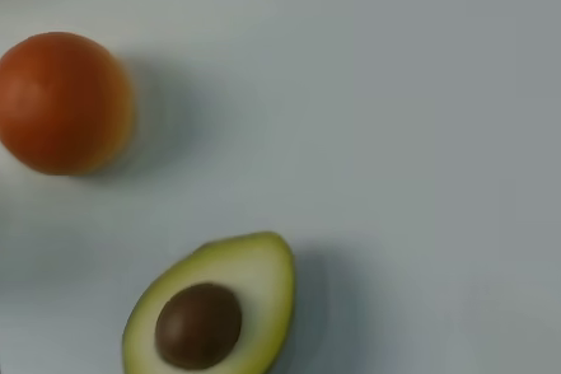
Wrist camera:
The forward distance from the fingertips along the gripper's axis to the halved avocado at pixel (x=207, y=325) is 16.9 centimetres.
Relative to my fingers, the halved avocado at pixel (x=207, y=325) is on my left.
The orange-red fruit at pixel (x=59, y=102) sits 24.0 centimetres from the gripper's fingertips.
